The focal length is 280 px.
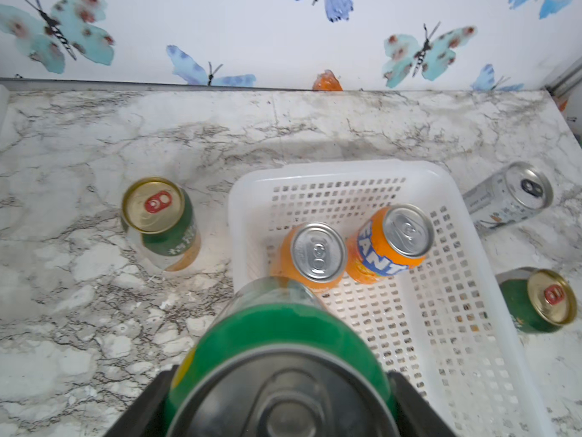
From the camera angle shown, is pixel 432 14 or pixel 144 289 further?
pixel 432 14

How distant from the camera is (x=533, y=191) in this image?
1.018ft

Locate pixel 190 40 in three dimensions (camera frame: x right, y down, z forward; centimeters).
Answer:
(-14.7, -23.9, 40.7)

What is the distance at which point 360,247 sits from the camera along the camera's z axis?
1.048 feet

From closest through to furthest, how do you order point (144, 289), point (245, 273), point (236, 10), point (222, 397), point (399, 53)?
point (222, 397) → point (245, 273) → point (144, 289) → point (236, 10) → point (399, 53)

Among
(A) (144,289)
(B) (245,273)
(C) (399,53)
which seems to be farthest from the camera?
(C) (399,53)

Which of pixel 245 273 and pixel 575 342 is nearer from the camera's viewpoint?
pixel 245 273

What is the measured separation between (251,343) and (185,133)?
0.404 metres

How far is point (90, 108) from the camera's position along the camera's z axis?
1.302 ft

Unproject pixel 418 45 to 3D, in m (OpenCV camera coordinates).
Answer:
(0.206, -0.263, 0.481)

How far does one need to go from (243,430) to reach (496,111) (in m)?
0.691

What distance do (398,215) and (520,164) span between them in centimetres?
15.0

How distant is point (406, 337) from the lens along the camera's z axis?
1.215 ft

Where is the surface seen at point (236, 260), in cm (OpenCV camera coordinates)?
(-5.1, 3.6, 25.7)

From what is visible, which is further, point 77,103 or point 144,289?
point 77,103

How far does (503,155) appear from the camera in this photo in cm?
53.2

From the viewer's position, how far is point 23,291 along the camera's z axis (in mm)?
299

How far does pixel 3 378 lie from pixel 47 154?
0.816 ft

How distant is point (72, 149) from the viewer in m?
0.369

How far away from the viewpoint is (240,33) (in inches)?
16.18

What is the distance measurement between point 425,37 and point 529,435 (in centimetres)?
49.8

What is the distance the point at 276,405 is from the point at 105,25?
48.1 centimetres

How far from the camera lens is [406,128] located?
1.664ft
